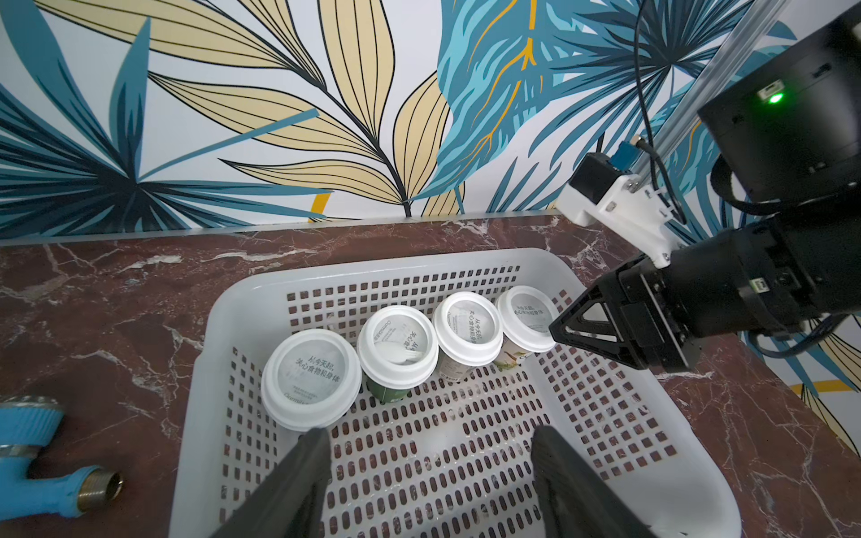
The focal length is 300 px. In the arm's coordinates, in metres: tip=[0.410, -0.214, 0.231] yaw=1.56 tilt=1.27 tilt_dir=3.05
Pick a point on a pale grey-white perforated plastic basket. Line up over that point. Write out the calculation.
Pale grey-white perforated plastic basket: pixel (373, 264)
Spot straight below the gripper: (361, 531)
Gap right in the image ≈ -0.028 m (measured parallel to the ground, though from here the point appears right of the landing spot)
Gap up in the image ≈ 0.172 m
Image right, in the arm's axes = (cos(yaw), sin(yaw)) = (cos(1.56), sin(1.56)) = (0.011, 1.000)
Image up, in the arm's axes = (-sin(yaw), cos(yaw)) = (-1.000, 0.011)
Move = gap right · image right + gap up · image up = -0.028 · (0.011, 1.000) + 0.172 · (-1.000, 0.011) = (-0.172, -0.026) m
New position = tip + move = (0.410, -0.214) + (-0.172, -0.026) = (0.238, -0.240) m
Length of the move = √((-0.172)² + (-0.026)²) = 0.174 m
Lined up already (within 0.02 m)? 0.174 ≥ 0.02, so no
